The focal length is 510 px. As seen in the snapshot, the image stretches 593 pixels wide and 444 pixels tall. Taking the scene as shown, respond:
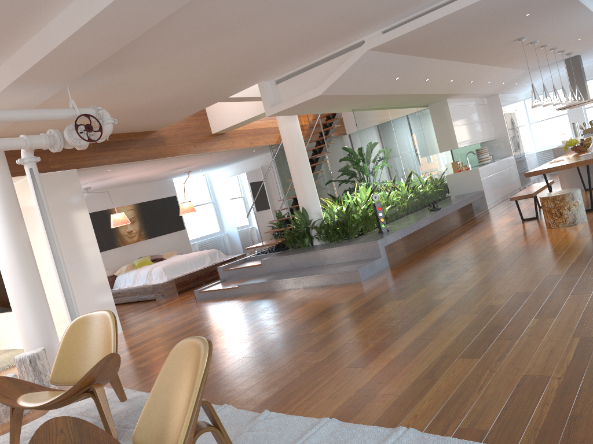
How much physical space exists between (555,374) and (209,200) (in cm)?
1176

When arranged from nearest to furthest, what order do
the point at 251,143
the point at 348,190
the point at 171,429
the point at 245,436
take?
the point at 171,429 < the point at 245,436 < the point at 251,143 < the point at 348,190

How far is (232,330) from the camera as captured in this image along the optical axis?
210 inches

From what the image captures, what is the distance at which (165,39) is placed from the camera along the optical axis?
13.8 ft

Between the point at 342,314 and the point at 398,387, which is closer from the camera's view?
the point at 398,387

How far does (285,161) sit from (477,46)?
451 centimetres

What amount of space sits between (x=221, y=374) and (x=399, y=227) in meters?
4.13

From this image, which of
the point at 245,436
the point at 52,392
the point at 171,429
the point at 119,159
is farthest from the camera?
the point at 119,159

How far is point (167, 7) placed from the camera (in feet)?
11.2

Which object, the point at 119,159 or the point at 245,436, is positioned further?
the point at 119,159

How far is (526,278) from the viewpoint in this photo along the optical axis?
443 cm

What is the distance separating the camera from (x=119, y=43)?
383 centimetres

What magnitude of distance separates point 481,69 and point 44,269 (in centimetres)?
760

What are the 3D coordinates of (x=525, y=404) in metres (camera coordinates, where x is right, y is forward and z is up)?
(1.05, 2.36, -0.84)

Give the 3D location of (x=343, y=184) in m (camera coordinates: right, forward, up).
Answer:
(1.08, 11.90, 0.87)

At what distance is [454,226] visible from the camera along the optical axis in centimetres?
874

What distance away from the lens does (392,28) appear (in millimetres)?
5542

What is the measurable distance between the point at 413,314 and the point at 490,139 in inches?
342

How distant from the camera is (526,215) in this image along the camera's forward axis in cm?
789

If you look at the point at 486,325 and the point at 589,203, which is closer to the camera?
the point at 486,325

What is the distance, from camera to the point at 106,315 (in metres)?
3.77

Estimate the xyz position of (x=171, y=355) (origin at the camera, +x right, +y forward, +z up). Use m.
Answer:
(-0.54, 2.20, -0.57)

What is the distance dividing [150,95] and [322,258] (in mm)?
3107
